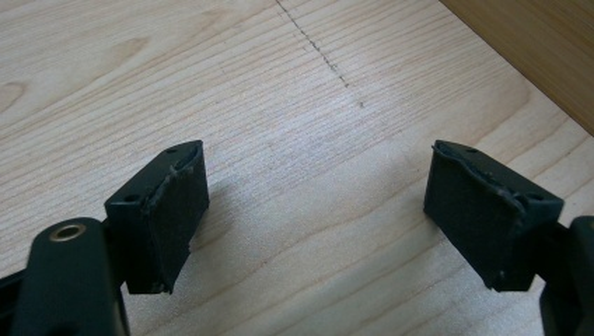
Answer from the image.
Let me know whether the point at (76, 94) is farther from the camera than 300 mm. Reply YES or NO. NO.
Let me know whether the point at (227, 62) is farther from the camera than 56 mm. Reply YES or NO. YES.
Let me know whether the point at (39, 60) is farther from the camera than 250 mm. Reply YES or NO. NO.
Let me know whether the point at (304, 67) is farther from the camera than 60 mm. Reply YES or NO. YES.
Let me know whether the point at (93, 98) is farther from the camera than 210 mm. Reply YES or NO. NO.
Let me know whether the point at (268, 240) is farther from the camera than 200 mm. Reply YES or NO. NO.
